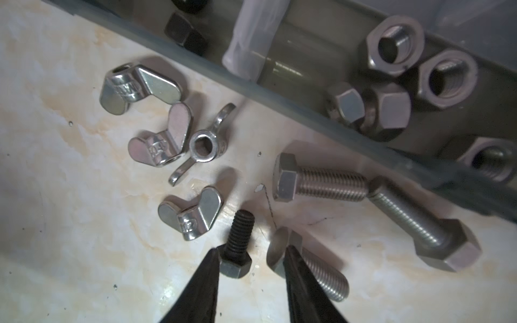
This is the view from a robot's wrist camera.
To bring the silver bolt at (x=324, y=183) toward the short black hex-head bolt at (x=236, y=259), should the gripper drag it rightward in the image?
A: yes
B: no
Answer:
B
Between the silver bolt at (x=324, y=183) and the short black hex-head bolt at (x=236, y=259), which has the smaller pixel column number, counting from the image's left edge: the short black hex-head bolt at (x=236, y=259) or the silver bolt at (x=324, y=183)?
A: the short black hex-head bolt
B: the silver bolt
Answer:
A
